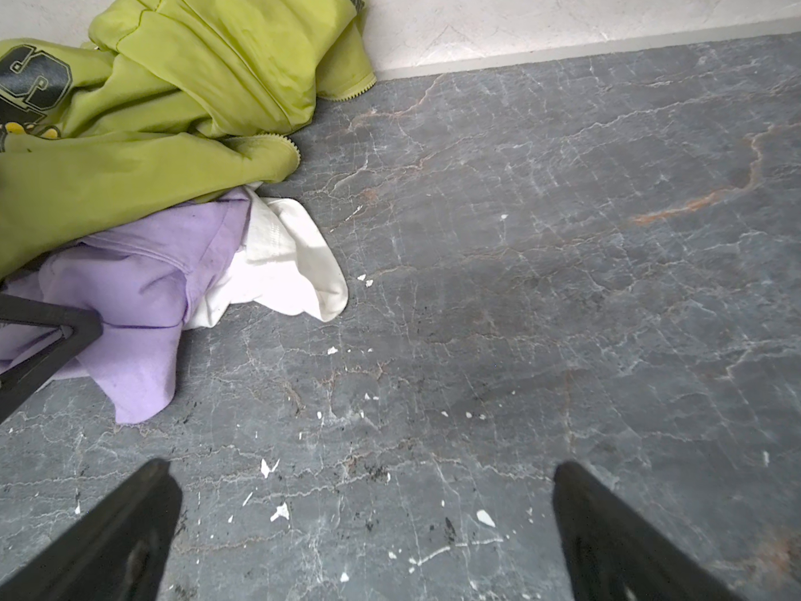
**Question:** Relative position in the image: is the white garment at (296, 270) right or left of the cloth at (148, 282)?
Options: right | left
**Answer:** right

**Question:** Considering only straight-line distance, is the olive-green garment at (170, 91) within 100 mm of the gripper's fingertips?
Options: Yes | No
**Answer:** No

**Question:** Take the cloth at (148, 282) as the reference point: in the frame, is the olive-green garment at (170, 91) up or down from it?
Options: up | down
**Answer:** up

